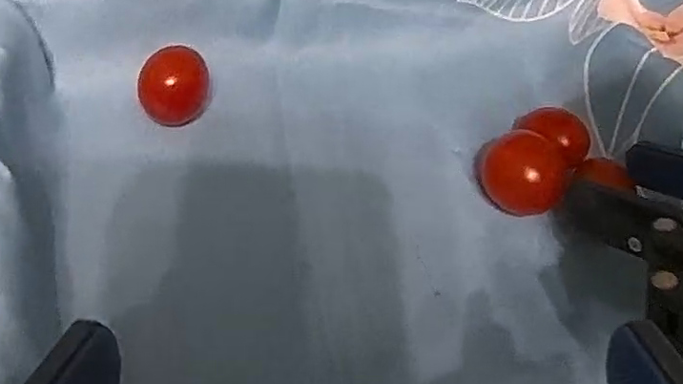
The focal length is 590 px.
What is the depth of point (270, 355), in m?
0.17
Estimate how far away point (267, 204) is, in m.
0.20
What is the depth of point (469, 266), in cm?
20.2
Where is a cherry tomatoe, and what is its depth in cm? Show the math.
Pixel: (520, 170)
Edge pixels: (484, 193), (563, 154)
Size in pixels = √((563 - 484)² + (193 - 154)²) = 88 px
Actual size ≈ 3.3 cm
Depth = focal length × actual size / size in pixels = 590 × 3.3 / 88 = 22.1 cm
